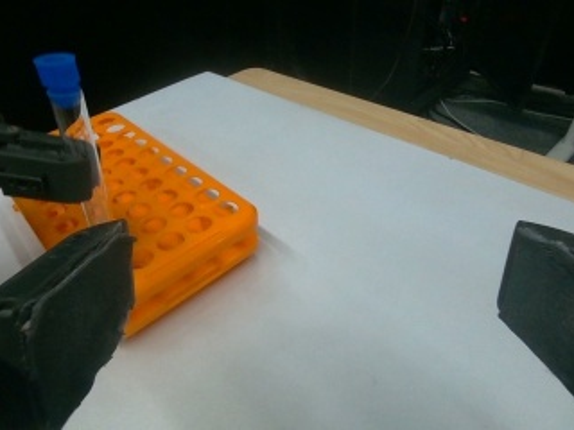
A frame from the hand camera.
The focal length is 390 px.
**How far away does the point at (225, 305) sit from the point where this was shot? (Unit: inches) Roughly is fine. Spell it out.**
eleven inches

**Does the point at (194, 206) lie farther from the camera than the point at (173, 60)? Write 1 for yes and 0 for no.**
0

**Give the 3D distance separating the point at (173, 60) and the point at (131, 27). (Unit: inches) Roughly is fine. Spell it out.**
seven inches

